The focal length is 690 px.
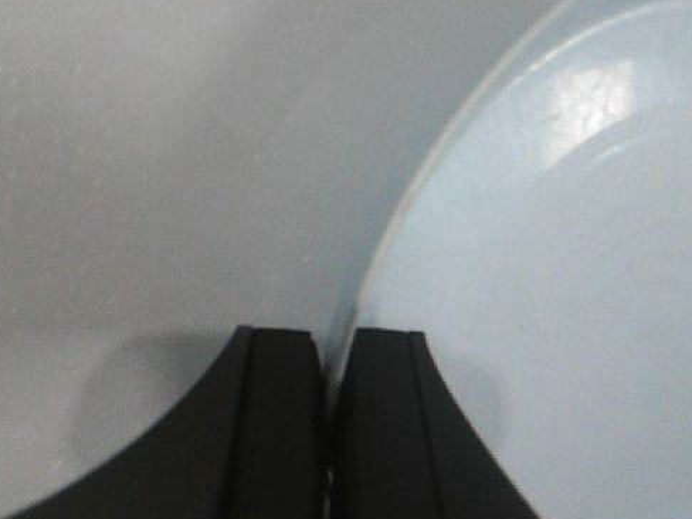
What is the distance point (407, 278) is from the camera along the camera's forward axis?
0.136 meters

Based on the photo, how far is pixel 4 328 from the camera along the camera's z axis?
0.133 meters

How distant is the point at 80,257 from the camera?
134 mm

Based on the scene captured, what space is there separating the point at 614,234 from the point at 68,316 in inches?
4.42

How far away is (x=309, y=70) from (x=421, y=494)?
0.292 feet

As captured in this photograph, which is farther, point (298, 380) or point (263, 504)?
point (298, 380)

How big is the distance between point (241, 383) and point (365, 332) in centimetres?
2.7

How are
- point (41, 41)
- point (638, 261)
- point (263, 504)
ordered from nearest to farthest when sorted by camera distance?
point (263, 504)
point (41, 41)
point (638, 261)

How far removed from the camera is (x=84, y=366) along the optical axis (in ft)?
0.459

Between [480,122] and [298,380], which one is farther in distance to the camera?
[480,122]

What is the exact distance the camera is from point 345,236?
0.491 feet

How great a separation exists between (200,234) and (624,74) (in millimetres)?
90

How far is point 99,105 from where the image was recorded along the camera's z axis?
128mm

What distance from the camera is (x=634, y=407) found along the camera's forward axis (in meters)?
0.165

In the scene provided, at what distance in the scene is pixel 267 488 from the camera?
0.077 m

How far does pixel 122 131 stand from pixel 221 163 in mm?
20

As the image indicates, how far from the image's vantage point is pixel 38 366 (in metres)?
0.137

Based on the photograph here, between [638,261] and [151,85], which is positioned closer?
[151,85]

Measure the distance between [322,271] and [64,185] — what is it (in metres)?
0.055

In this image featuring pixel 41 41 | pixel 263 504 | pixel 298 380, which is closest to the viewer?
pixel 263 504

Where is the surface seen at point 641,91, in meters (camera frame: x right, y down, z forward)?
(0.059, -0.034, 0.139)

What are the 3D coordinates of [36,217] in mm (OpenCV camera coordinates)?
(-58, -8, 130)

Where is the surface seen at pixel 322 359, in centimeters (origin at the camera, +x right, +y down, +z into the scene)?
(-0.4, 1.9, 13.2)
